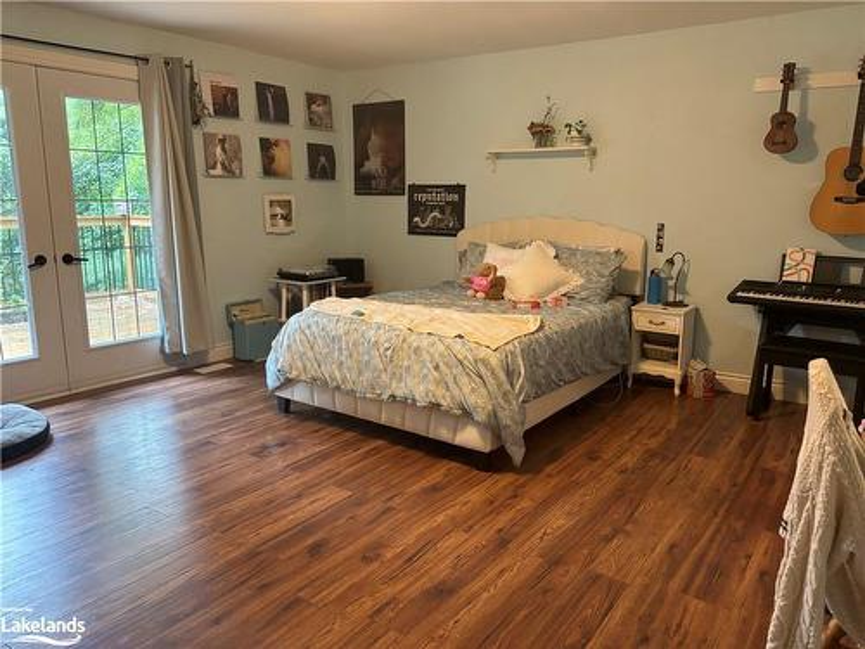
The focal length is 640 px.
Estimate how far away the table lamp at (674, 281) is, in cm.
451.2
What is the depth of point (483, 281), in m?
4.387
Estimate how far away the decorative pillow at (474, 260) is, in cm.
497.3
